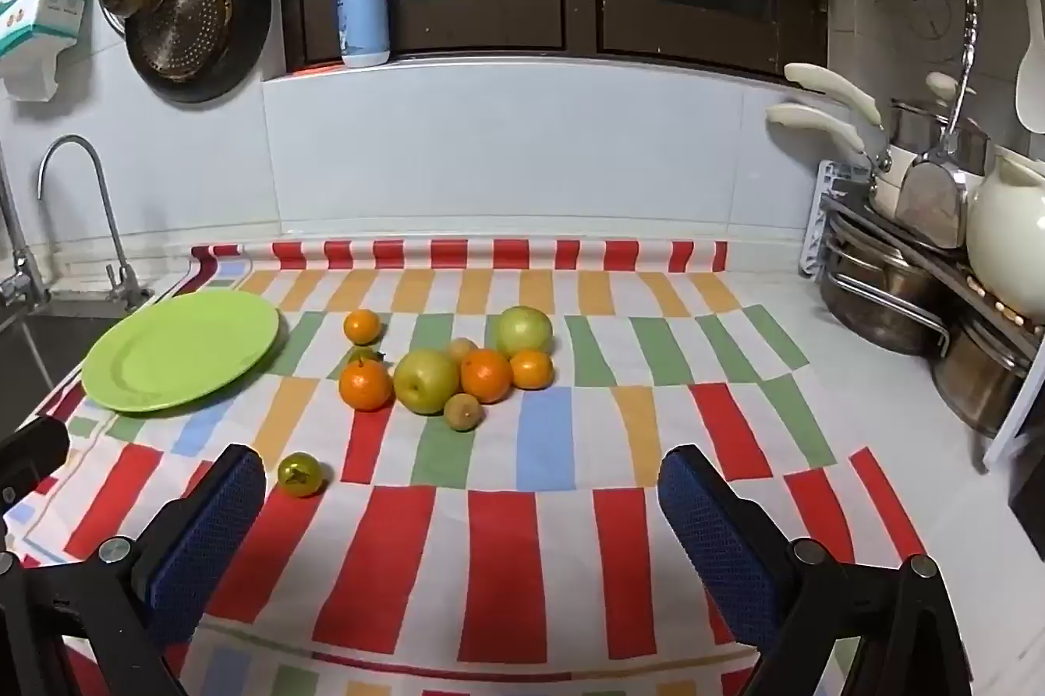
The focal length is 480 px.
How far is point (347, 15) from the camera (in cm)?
48.0
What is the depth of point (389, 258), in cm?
59.2
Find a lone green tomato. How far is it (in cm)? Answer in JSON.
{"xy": [300, 474], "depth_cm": 28.1}
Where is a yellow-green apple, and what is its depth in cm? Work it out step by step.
Location: (426, 381)
Edges: (404, 406), (448, 353)
Size in the image = √((448 − 404)² + (406 − 353)²) = 69 px
True size ≈ 5.1 cm
Distance from the camera = focal length × true size / size in the image = 480 × 5.1 / 69 = 35.5 cm
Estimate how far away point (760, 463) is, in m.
0.288
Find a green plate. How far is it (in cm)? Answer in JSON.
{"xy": [182, 351], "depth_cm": 43.3}
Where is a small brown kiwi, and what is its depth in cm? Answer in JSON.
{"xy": [462, 411], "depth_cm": 33.6}
